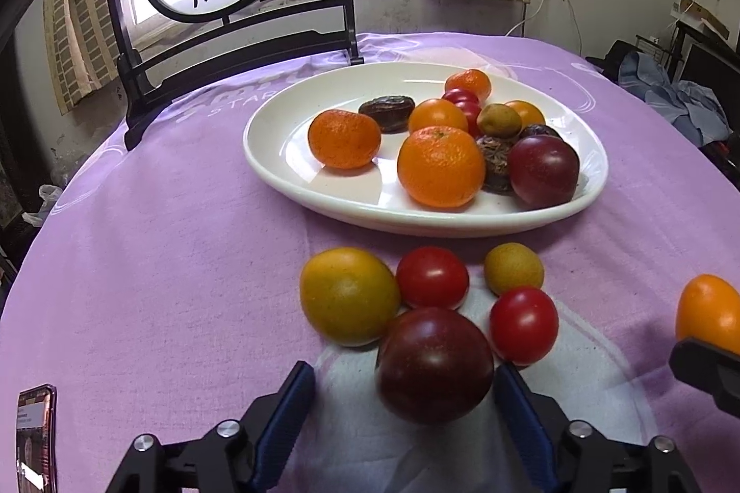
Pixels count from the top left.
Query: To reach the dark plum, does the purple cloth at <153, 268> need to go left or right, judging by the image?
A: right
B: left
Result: A
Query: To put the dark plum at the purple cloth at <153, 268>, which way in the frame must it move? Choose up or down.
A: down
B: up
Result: B
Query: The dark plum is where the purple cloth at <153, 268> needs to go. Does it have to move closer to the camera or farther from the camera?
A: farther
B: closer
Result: B
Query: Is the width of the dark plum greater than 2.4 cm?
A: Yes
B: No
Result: A
